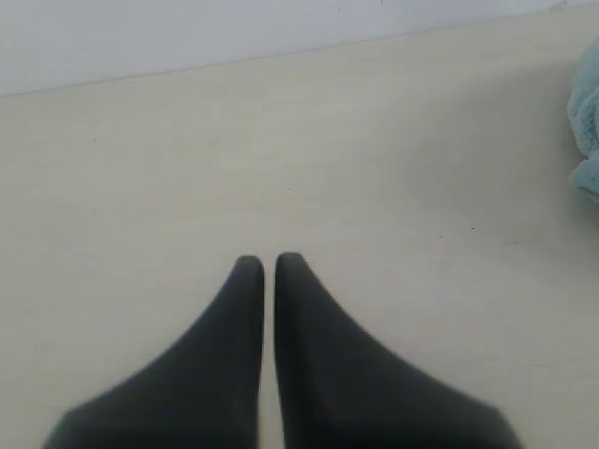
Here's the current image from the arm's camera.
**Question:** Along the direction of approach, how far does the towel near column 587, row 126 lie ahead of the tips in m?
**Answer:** About 0.26 meters

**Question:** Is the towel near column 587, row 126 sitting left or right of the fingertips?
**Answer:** Right

